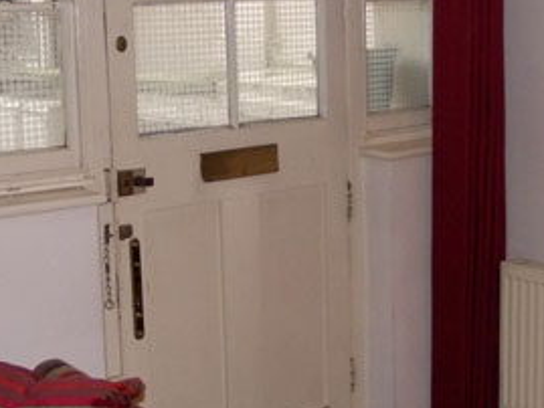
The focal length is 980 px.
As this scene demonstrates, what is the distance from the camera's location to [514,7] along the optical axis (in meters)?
3.27

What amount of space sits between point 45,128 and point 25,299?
465 millimetres

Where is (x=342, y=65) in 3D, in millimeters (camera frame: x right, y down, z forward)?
(226, -446, 3160)

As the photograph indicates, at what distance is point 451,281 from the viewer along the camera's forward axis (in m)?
3.24

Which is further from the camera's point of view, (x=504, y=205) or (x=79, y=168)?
(x=504, y=205)

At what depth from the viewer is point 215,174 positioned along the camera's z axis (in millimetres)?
2909

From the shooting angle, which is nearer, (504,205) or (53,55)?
(53,55)

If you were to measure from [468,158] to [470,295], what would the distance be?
454mm

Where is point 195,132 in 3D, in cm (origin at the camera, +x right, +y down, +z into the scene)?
(-23, -21, 287)

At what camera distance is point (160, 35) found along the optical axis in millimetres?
2764

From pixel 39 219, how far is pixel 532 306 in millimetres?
1596

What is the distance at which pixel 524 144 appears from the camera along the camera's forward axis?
10.9ft

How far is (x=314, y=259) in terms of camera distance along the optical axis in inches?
126

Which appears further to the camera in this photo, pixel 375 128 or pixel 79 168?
pixel 375 128

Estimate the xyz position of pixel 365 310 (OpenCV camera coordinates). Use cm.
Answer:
(31, 35, 336)

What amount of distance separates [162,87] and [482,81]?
41.5 inches

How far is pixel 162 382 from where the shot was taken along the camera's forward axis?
9.53ft

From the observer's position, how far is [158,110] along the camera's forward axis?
280 centimetres

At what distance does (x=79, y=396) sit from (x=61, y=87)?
3.34ft

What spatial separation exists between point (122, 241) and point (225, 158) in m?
0.41

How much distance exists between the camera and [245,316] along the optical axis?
3062 mm
